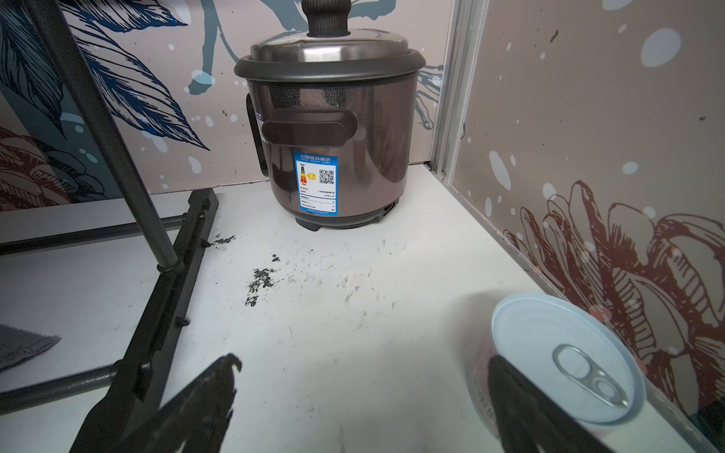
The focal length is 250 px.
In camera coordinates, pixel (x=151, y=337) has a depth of 197mm.
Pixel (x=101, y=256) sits 298mm from the camera.
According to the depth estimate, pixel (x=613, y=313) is 255mm from the camera.
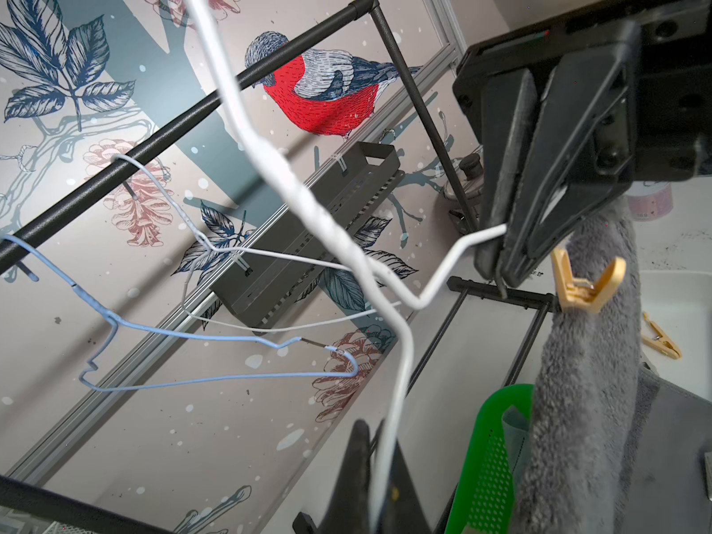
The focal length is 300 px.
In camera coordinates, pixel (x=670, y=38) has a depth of 91mm.
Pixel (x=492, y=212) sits 109mm from the camera.
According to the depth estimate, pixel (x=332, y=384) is 750mm from the camera.
